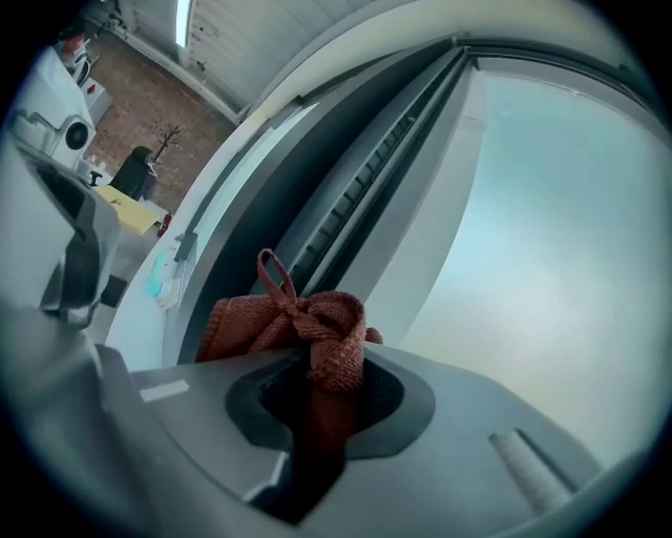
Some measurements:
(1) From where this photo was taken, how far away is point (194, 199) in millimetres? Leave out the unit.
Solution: 1055
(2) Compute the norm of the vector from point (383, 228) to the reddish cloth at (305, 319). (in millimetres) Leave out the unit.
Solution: 89
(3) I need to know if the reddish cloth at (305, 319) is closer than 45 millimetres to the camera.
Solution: No
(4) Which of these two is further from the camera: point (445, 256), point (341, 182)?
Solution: point (445, 256)
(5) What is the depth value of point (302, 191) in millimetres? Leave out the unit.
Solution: 110
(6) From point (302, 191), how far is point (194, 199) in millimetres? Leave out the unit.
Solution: 1602
